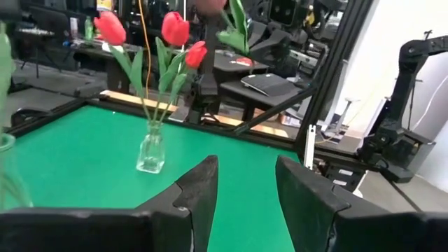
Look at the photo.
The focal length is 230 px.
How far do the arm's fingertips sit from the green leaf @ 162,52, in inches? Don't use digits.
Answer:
Twelve inches
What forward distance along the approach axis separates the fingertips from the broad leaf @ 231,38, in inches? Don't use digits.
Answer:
Thirteen inches
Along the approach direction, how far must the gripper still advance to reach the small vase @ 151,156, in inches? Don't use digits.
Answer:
Fourteen inches
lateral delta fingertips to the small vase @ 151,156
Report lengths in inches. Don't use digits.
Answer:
Seven inches to the left
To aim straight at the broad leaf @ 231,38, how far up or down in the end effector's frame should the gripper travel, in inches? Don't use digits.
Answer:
Three inches up
